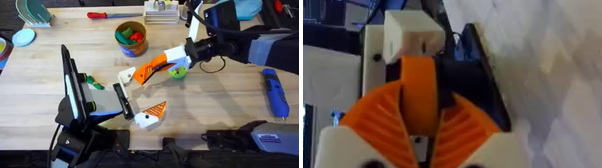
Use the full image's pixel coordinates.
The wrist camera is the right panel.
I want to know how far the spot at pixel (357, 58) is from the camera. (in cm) 31.9 centimeters
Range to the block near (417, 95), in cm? 17.8 centimeters
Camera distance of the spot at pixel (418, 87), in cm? 17.9 centimeters
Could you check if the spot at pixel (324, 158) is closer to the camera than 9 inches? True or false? true
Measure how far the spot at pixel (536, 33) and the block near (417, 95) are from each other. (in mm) 264 millimeters
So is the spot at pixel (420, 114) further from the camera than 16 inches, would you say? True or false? false
